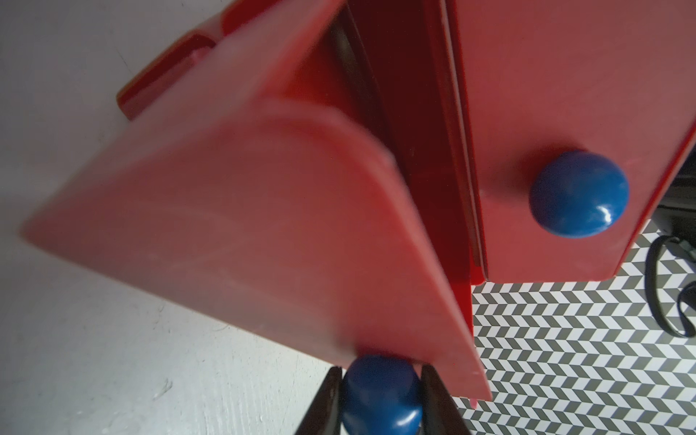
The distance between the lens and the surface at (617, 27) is 7 cm.
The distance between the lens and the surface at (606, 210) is 9 cm.
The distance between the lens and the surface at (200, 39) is 9 cm.
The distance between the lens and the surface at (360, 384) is 8 cm.
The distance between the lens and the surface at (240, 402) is 16 cm.
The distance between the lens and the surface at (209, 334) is 14 cm.
